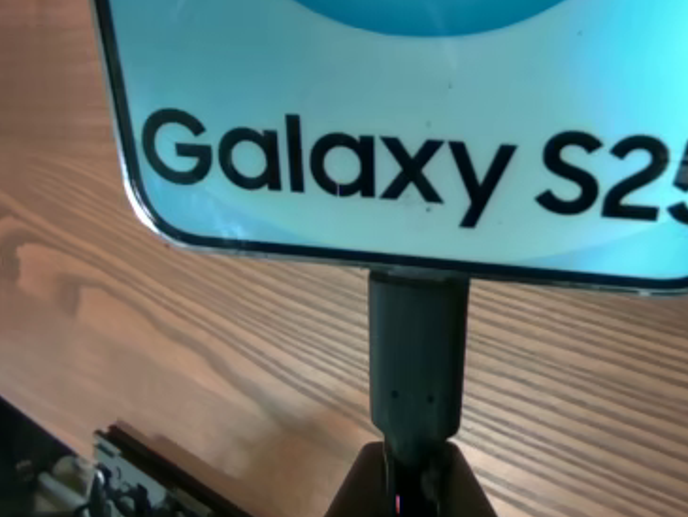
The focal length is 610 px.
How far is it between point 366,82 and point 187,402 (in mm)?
484

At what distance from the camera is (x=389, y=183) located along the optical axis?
2.60 inches

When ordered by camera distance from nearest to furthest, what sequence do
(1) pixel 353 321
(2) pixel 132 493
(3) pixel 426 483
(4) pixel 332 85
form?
(4) pixel 332 85 → (3) pixel 426 483 → (1) pixel 353 321 → (2) pixel 132 493

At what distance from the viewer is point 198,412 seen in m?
0.500

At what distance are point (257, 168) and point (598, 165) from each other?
3.7 centimetres

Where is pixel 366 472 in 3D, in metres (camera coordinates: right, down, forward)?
(0.003, 0.028, 0.080)

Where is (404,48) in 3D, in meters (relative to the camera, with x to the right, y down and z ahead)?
(0.006, -0.021, 0.060)

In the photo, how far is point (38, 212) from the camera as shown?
641mm

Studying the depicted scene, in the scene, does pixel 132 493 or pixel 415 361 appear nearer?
pixel 415 361

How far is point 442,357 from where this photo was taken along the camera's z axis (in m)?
0.082

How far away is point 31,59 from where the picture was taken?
2.025ft

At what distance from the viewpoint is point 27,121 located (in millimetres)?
636

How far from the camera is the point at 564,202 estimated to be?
0.061m

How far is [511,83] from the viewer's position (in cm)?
5.8

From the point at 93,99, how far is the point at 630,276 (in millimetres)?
565

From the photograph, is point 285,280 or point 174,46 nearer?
point 174,46

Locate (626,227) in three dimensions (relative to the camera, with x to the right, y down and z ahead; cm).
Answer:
(2.9, -0.3, 6.0)

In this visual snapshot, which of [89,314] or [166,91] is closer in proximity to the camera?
[166,91]

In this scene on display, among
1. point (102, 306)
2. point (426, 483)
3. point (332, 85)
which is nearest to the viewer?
point (332, 85)

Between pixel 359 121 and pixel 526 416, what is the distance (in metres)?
0.284

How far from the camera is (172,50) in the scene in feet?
0.218

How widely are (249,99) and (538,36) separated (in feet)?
0.100

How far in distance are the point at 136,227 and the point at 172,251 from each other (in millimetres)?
52
